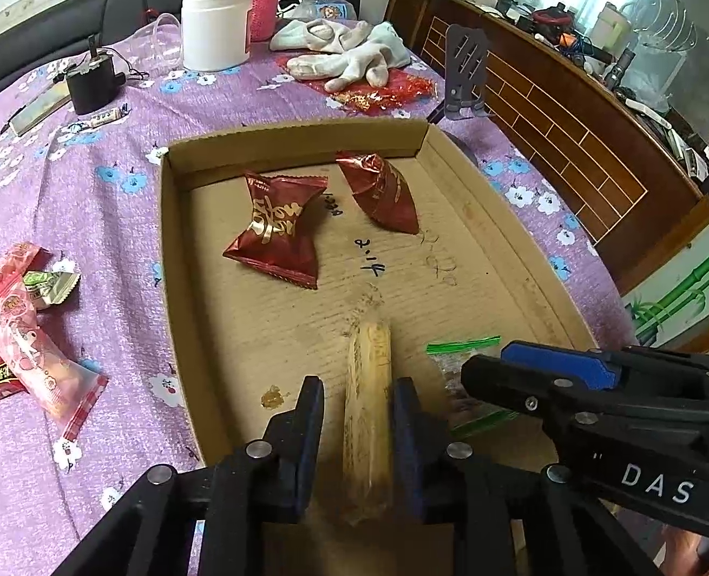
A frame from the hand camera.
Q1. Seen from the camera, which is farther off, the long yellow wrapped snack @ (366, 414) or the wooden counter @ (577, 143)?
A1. wooden counter

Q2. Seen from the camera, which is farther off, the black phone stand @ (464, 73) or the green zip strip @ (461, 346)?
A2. black phone stand

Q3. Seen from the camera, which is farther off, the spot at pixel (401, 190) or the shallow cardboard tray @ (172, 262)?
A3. spot at pixel (401, 190)

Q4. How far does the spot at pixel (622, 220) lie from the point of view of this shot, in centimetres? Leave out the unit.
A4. 61.6

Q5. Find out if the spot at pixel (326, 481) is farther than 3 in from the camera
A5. yes

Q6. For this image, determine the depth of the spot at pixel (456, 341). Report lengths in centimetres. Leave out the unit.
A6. 18.6

